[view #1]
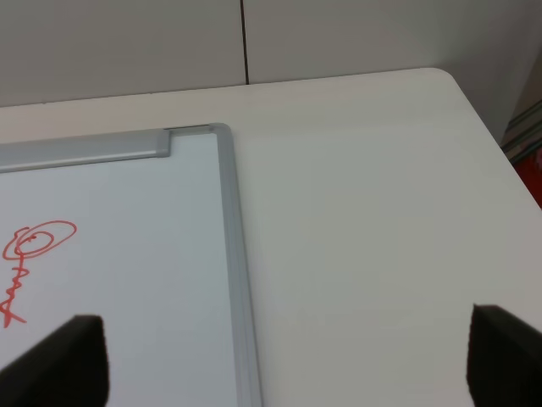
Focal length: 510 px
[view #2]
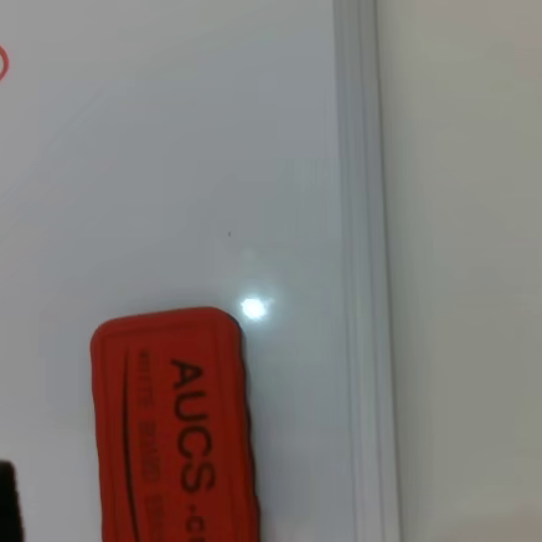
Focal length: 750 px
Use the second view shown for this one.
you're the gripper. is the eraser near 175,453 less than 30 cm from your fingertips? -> Yes
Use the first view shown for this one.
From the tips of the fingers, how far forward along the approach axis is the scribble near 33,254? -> It's 32.5 cm.
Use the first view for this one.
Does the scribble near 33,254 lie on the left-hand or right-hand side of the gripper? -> From what I can see, left.
